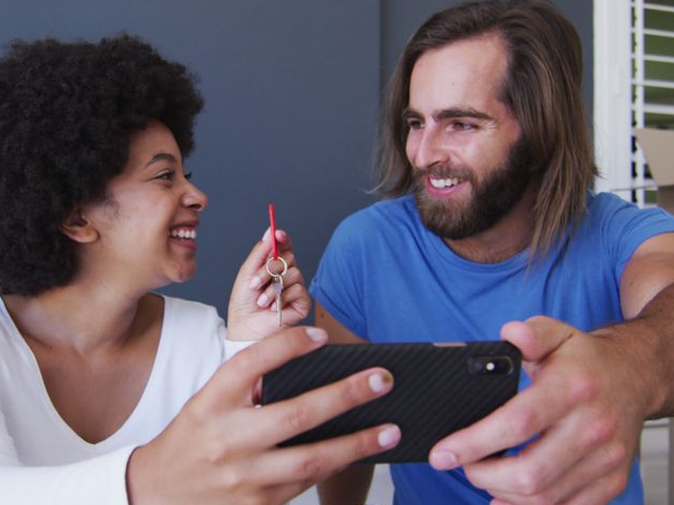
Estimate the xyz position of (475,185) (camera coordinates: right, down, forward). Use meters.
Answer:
(0.22, -0.11, 1.20)

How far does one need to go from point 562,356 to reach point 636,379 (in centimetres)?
9

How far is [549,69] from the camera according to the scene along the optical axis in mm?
1272

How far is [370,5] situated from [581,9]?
36.4 inches

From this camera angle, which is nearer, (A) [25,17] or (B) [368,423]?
(B) [368,423]

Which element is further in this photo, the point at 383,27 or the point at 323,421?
the point at 383,27

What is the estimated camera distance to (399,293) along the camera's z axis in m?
1.21

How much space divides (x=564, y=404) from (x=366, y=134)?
1.88m

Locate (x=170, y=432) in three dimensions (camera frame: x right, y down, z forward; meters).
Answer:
(-0.12, 0.13, 0.50)

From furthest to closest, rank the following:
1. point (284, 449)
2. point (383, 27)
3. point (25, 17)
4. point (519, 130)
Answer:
point (383, 27) → point (25, 17) → point (519, 130) → point (284, 449)

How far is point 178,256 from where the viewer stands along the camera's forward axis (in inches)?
38.8

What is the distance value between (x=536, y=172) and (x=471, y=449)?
0.84 m

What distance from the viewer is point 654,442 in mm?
2775

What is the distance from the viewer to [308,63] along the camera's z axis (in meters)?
2.30

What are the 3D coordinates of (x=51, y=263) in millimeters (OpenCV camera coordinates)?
(-396, 16, 961)

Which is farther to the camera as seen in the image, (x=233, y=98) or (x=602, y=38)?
(x=602, y=38)

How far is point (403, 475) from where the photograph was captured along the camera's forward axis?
1.15 metres

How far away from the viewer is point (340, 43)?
7.64ft

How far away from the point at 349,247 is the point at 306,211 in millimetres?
1026

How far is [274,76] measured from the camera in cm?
225

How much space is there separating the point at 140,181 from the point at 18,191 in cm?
16

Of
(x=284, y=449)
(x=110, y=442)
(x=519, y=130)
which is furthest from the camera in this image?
(x=519, y=130)

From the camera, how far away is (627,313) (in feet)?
3.49
